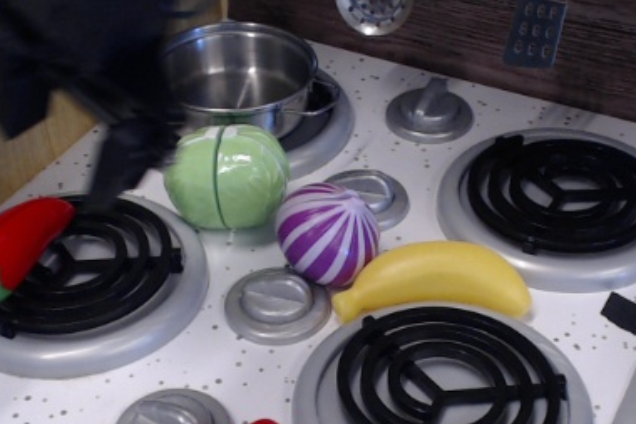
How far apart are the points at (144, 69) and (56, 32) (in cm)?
3.6
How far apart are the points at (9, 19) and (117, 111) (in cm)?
5.8
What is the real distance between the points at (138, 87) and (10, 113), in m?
0.07
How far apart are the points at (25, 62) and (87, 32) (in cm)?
4.8
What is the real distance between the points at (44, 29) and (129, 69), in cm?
3.6
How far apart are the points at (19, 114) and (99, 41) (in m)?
0.08
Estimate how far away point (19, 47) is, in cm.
41.8
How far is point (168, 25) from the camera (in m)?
0.42
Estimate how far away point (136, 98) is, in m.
0.40
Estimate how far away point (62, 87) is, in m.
0.42
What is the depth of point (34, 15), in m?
0.41
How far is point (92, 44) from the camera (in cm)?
39.0
